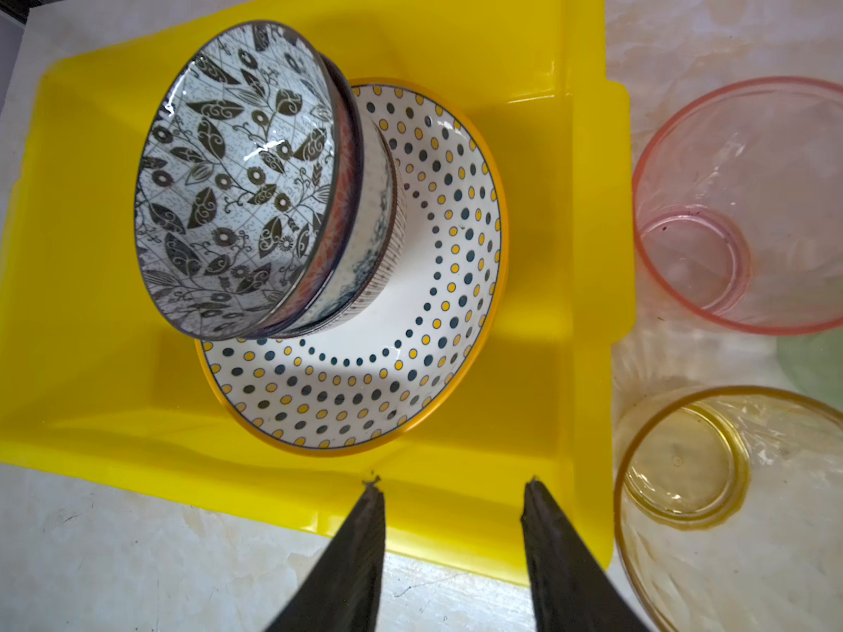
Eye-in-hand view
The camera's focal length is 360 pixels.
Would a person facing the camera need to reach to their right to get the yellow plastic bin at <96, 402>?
yes

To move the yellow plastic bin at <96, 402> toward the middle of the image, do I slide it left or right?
right

